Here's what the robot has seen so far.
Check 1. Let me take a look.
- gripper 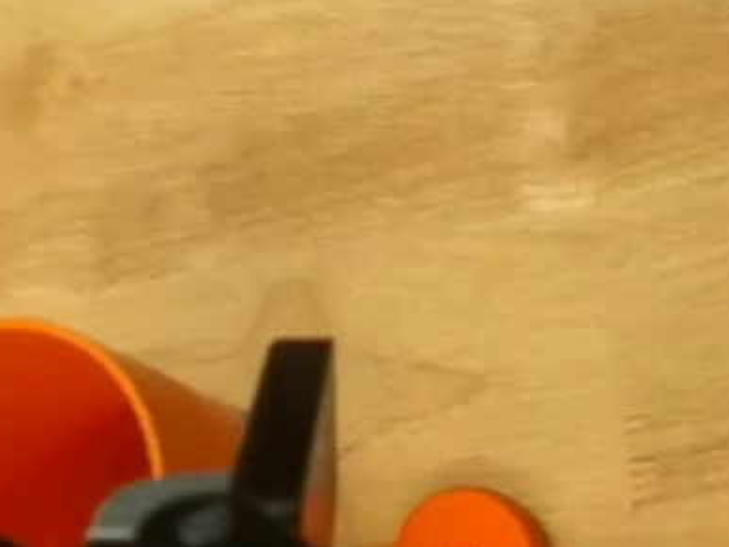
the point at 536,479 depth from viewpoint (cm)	33.6
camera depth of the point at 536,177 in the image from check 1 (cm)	34.8
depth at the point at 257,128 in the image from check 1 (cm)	37.9
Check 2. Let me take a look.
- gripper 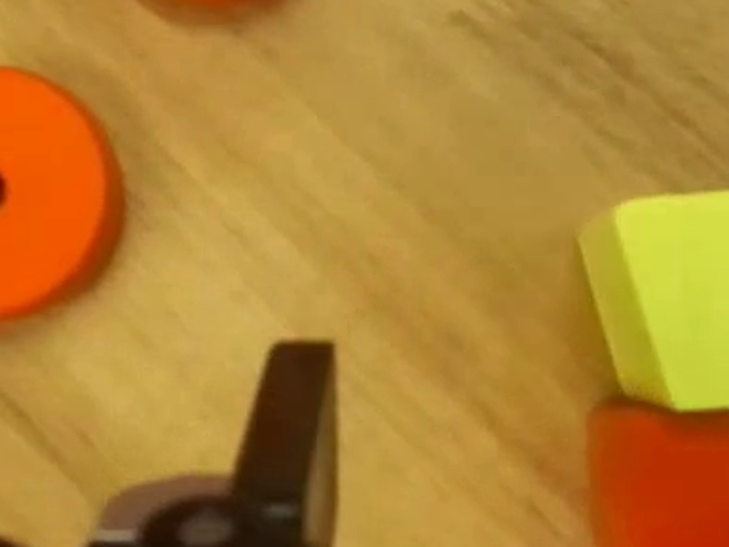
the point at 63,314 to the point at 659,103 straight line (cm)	9.6
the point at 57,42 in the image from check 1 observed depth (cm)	40.7
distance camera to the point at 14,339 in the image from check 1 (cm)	30.1
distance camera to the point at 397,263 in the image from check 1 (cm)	35.8
